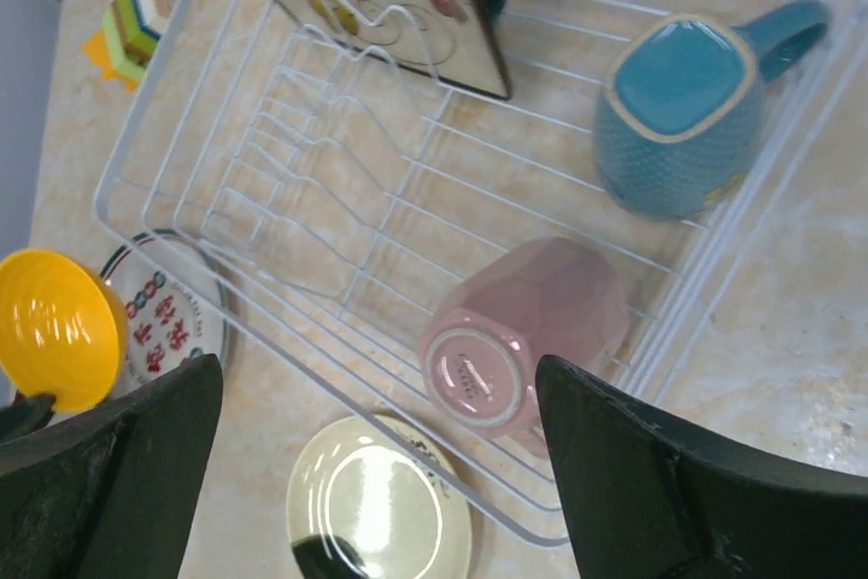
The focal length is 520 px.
**Question:** Working up from the photo's lower edge, would the pink cup at <540, 306> be met later than the blue cup at <681, 97>?
**Answer:** no

**Question:** Which direction, left or right, would the pink cup at <540, 306> travel in this view if relocated to the gripper's other side?
**Answer:** left

**Question:** Spin the picture half a turn in its own plane. Which side of the pink cup at <540, 306> is the blue cup at <681, 97> on then, right or left?
**Answer:** left

